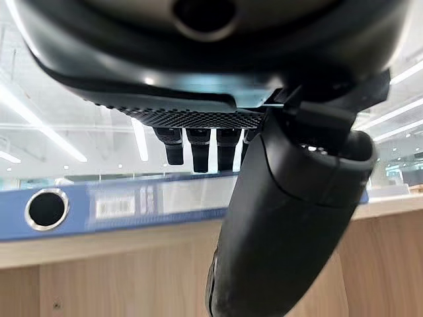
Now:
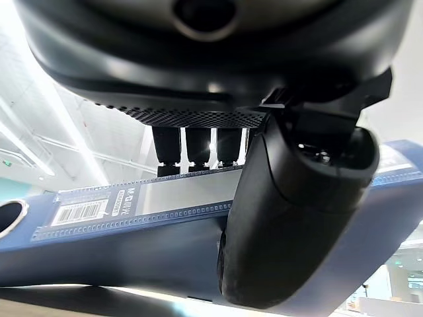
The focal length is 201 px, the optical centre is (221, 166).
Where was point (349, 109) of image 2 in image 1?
on the gripper
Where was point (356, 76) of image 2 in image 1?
on the gripper
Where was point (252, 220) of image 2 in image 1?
on the gripper
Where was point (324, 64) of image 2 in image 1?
on the gripper
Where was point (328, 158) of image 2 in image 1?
on the gripper
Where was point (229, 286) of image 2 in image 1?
on the gripper
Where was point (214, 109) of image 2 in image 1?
on the gripper
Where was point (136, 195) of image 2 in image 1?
moved
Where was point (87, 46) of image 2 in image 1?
on the gripper
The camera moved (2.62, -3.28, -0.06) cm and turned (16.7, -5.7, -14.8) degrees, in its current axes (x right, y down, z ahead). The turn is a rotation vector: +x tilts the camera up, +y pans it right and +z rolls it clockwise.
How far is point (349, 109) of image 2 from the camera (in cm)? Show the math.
Same point in image 1: it moves with the camera, so can't triangulate
Estimated depth ~ 5.5 cm
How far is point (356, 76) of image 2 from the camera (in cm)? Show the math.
Same point in image 1: it moves with the camera, so can't triangulate
Estimated depth ~ 5.3 cm
